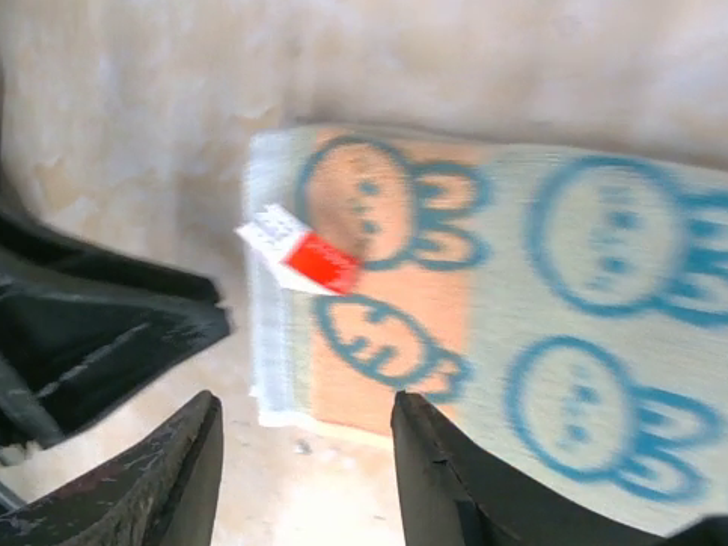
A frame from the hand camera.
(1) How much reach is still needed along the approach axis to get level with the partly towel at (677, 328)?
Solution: Along the gripper's pointing direction, the partly towel lies ahead of the fingertips by 3.7 cm.
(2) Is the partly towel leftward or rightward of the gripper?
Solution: Relative to the end effector, the partly towel falls on the right.
